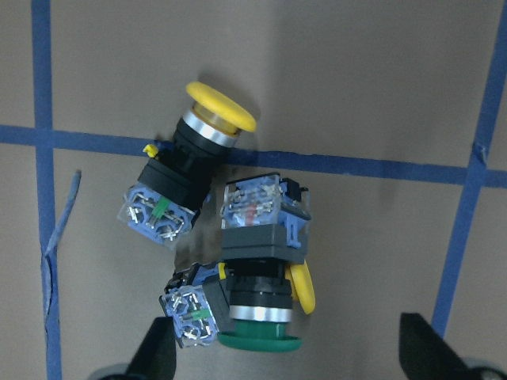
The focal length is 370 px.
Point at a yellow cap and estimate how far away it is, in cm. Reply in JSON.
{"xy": [211, 99], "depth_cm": 16.7}
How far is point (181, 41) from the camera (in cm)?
19.3
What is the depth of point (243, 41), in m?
0.193
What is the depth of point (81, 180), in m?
0.211
